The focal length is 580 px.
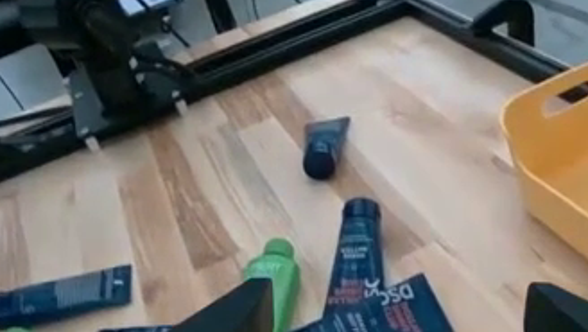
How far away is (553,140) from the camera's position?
0.42 m

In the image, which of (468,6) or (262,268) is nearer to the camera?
(262,268)

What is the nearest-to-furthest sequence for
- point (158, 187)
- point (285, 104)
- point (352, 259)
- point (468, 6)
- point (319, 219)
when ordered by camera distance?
point (352, 259)
point (319, 219)
point (158, 187)
point (285, 104)
point (468, 6)

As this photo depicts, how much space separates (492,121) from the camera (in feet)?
1.72

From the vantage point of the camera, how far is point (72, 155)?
2.267ft

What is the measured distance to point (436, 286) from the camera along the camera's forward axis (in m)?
0.39

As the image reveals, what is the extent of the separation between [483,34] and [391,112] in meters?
0.15

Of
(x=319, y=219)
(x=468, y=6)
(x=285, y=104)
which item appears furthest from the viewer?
(x=468, y=6)

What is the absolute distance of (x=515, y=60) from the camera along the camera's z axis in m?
0.58

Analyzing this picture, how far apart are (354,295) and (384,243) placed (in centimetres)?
6.3

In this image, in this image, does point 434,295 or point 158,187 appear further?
point 158,187

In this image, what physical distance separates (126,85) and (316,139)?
262 millimetres

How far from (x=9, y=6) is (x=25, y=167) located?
0.49 m

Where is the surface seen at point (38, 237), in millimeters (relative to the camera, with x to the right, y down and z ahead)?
(-240, 69, 570)

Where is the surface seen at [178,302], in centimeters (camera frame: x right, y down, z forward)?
(-8.6, 10.3, 44.4)

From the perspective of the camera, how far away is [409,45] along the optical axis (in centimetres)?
69.0

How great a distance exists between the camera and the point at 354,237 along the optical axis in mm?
412

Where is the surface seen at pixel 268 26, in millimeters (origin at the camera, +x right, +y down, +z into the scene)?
(-34, -197, 848)

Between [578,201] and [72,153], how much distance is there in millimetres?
542

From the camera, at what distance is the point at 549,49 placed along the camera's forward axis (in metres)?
2.30

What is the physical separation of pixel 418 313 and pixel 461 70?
333 millimetres

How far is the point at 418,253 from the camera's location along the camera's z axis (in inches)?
16.30
